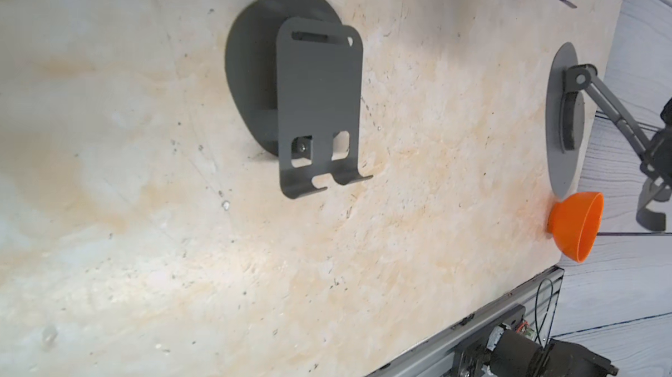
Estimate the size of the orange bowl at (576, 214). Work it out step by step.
Real size ~ 9.5 cm
Edges: (565, 254), (581, 193)
Apparent size = sqrt((581 - 565)**2 + (254 - 193)**2) = 63 px
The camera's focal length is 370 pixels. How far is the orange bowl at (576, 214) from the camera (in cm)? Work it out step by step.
Depth = focal length * real size / apparent size = 370 * 9.5 / 63 = 55.8 cm
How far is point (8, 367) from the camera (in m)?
0.15
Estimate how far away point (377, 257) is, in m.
0.30
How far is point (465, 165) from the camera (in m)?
0.37
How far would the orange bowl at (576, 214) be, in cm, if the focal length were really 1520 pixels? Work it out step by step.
Depth = focal length * real size / apparent size = 1520 * 9.5 / 63 = 229.2 cm
